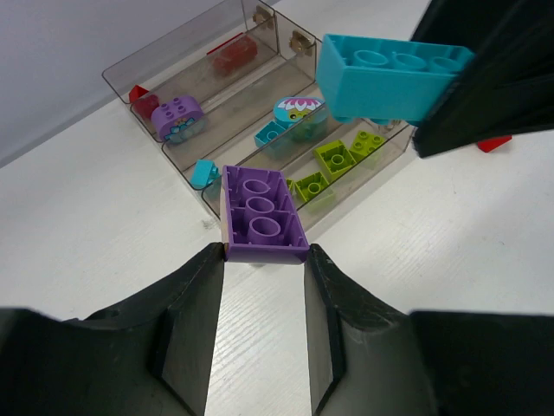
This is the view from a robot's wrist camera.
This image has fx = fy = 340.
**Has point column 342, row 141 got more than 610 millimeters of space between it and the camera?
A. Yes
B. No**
B

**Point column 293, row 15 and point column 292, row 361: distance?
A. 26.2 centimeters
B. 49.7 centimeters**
B

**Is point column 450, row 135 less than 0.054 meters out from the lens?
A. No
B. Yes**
A

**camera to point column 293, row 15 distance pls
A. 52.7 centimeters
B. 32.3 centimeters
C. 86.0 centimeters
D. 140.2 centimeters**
A

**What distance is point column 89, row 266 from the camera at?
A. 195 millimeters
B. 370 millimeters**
B

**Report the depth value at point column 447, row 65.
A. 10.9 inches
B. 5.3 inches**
B

